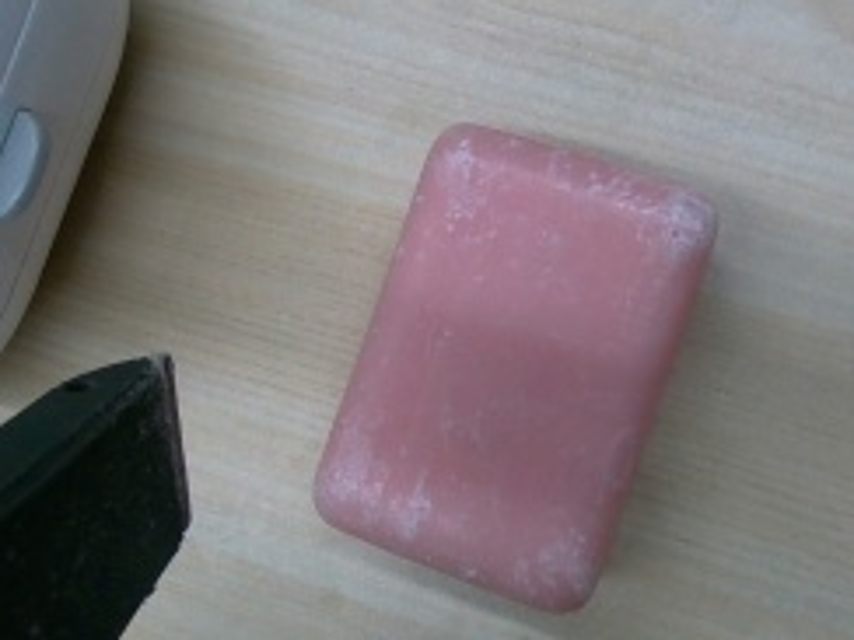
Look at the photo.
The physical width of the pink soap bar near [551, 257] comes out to 0.05 m.
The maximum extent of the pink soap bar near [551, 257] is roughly 0.07 m.
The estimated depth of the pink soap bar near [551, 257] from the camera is 0.13 m.
